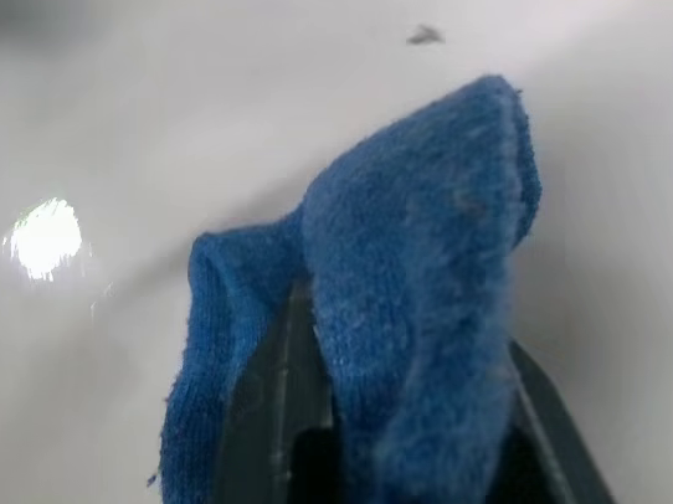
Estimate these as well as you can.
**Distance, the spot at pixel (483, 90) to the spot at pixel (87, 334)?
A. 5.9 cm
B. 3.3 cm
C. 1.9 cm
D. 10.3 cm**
D

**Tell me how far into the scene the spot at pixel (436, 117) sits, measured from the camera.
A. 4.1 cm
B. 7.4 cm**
B

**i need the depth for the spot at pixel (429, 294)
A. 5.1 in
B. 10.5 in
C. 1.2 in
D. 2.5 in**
D

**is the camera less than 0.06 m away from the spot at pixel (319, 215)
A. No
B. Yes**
A

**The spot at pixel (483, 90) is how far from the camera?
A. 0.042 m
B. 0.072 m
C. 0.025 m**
B

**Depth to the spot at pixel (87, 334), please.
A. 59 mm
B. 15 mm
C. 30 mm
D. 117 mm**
D

